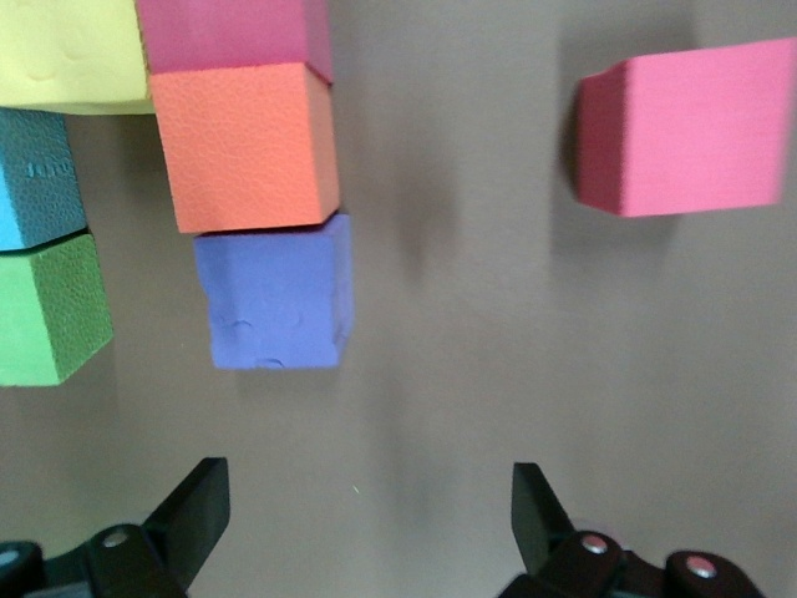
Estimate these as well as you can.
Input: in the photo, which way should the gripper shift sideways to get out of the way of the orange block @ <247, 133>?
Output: right
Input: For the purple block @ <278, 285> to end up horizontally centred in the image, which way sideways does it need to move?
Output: right
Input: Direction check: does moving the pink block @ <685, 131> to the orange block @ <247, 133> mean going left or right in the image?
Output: left
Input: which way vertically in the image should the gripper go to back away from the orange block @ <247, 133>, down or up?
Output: down
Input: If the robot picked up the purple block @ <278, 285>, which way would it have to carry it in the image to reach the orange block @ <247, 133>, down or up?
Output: up
